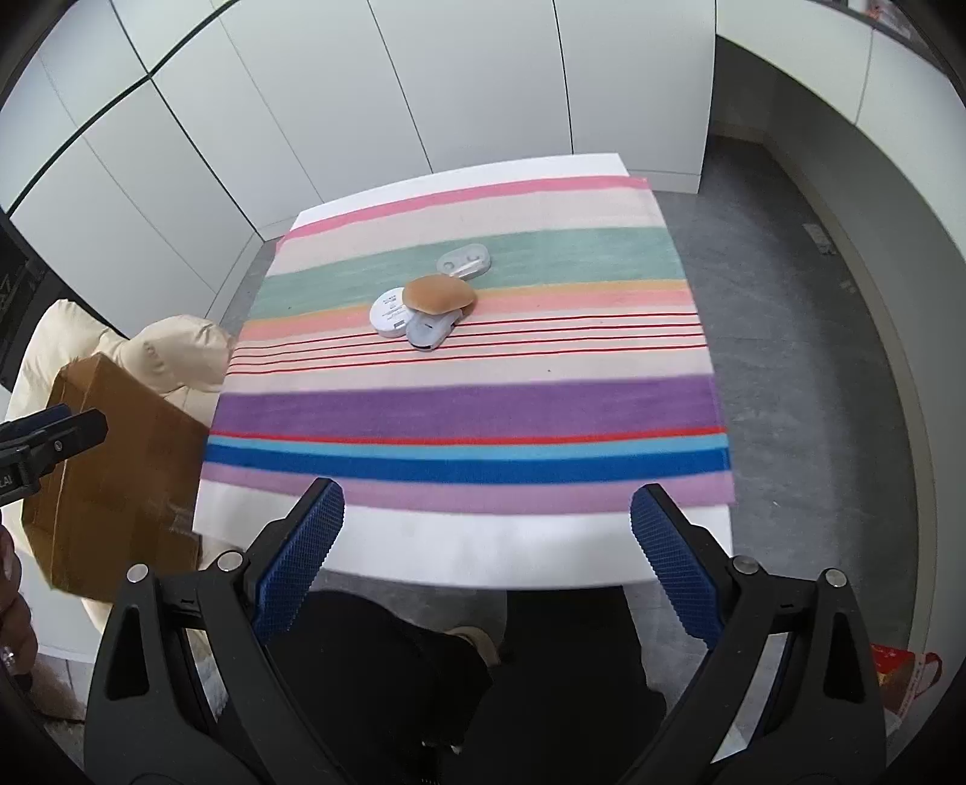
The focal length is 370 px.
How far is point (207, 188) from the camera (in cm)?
104.3
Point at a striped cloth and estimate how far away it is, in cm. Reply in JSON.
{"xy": [471, 405], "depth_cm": 31.7}
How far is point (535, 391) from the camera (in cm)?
31.0
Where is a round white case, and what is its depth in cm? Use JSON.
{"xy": [391, 313], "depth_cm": 36.5}
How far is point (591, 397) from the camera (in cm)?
29.7
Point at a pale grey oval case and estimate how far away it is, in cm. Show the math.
Location: (463, 261)
Edge pixels: (440, 272), (489, 254)
Apparent size = √((489 - 440)² + (272 - 254)²) = 52 px
True size ≈ 5.6 cm
Distance from the camera = focal length · true size / apparent size = 370 · 5.6 / 52 = 39.8 cm
